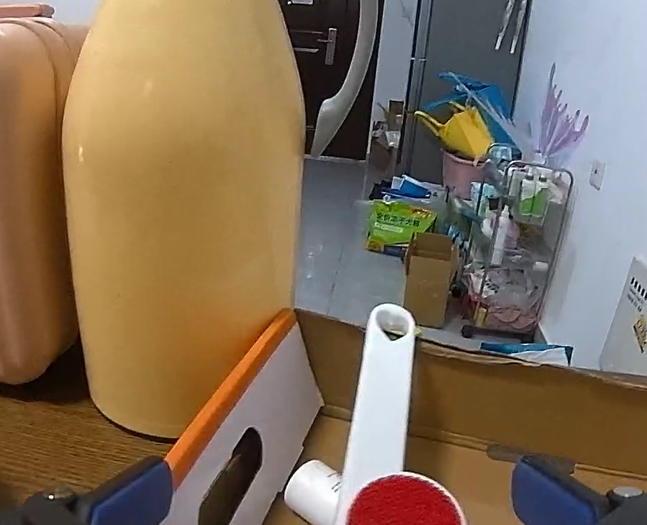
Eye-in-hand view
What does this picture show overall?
A close-up indoor view of a cardboard box holding a white-handled item with a red pad, beside a big yellow jug-like object and a peach case, with a cluttered cart and a door in the background.
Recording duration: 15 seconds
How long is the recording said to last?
15 seconds
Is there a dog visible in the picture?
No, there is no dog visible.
Check whether the distance from the camera to the tall yellow thermos jug located at (183, 173) exceeds 0.13 metres. (Y/N)
Y
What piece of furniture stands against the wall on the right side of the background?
A wheeled storage cart
